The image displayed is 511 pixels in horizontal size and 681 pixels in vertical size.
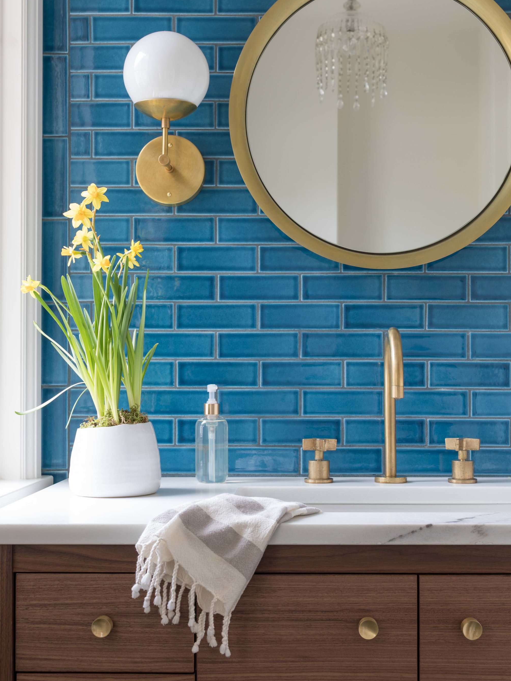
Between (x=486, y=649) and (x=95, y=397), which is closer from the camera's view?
(x=486, y=649)

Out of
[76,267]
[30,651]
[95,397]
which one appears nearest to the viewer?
[30,651]

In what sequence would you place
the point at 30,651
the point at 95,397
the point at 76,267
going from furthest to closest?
the point at 76,267 → the point at 95,397 → the point at 30,651

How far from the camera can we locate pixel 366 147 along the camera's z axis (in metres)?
1.56

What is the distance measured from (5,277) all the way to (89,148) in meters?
0.37

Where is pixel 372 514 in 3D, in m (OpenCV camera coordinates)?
(0.19, 0.29, 1.11)

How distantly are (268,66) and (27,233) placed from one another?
68 centimetres

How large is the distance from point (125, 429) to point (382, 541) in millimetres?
537

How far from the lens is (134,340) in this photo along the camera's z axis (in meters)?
1.58

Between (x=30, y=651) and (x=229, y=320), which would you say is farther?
(x=229, y=320)

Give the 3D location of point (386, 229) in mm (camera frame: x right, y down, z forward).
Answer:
(304, -256, 1559)

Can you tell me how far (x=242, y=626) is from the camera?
1.04 metres

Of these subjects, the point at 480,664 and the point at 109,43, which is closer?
the point at 480,664

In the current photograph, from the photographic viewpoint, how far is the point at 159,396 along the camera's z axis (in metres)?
1.58

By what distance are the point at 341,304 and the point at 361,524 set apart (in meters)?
0.66

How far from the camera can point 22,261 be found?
151 cm

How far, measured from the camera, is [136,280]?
53.9 inches

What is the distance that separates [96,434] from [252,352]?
440 millimetres

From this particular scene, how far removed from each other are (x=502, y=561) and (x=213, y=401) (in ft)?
2.13

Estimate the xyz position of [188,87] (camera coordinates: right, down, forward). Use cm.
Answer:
(-15, -55, 146)

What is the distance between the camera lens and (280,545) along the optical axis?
104 cm

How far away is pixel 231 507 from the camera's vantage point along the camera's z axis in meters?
1.09

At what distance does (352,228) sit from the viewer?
61.3 inches
